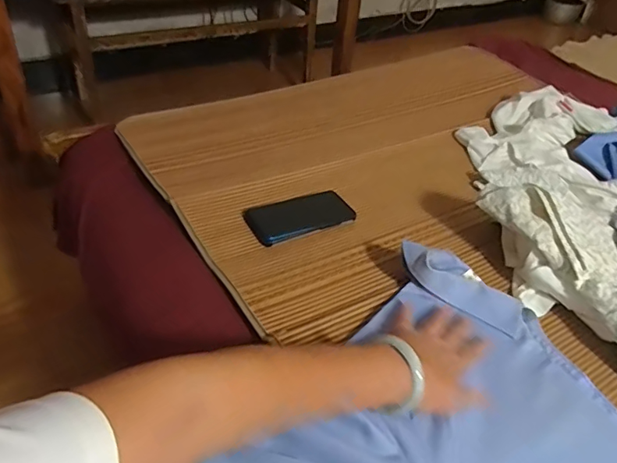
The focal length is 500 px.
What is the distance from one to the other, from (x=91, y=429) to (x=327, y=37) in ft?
7.51

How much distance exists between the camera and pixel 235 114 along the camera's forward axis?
1.00m

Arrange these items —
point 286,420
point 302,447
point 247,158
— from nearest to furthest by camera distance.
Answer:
point 286,420, point 302,447, point 247,158

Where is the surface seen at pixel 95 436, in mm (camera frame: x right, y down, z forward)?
(-114, 110, 266)

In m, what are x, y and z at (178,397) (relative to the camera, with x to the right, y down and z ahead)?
(-0.090, 0.114, 0.343)

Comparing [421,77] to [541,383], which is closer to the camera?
[541,383]

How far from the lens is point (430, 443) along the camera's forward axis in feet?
1.62

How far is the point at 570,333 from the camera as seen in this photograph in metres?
0.65

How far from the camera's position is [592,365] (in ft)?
2.02

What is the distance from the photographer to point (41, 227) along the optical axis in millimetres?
1322

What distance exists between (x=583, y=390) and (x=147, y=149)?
751 mm

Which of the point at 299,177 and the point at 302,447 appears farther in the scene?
the point at 299,177

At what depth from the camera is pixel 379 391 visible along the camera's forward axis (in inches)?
17.72

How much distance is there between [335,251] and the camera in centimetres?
71.3

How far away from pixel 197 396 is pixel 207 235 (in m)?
0.37

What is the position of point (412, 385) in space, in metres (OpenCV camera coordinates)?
(0.096, 0.143, 0.470)

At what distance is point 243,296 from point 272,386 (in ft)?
0.80

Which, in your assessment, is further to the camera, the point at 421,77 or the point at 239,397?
the point at 421,77

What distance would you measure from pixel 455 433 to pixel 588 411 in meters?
0.17

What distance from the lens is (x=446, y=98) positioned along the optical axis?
1160mm

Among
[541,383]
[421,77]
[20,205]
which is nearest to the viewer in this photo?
[541,383]

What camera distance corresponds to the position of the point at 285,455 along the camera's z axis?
0.47 metres

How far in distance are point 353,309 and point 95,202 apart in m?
0.45
